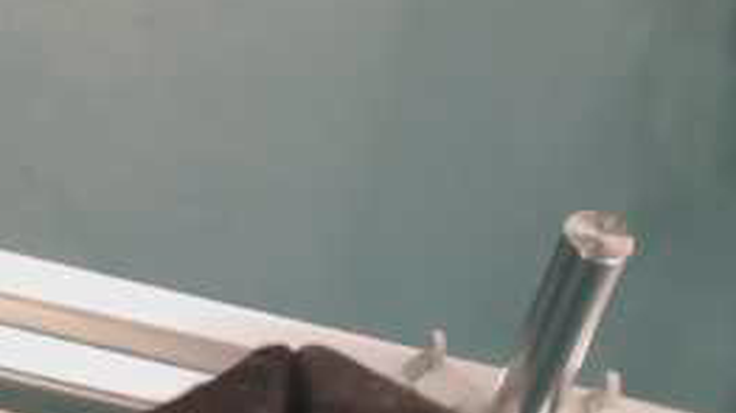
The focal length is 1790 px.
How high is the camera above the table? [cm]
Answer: ~28.1 centimeters
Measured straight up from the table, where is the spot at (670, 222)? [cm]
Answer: ~0.0 centimeters
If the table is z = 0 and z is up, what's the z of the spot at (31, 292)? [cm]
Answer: ~2.6 centimeters
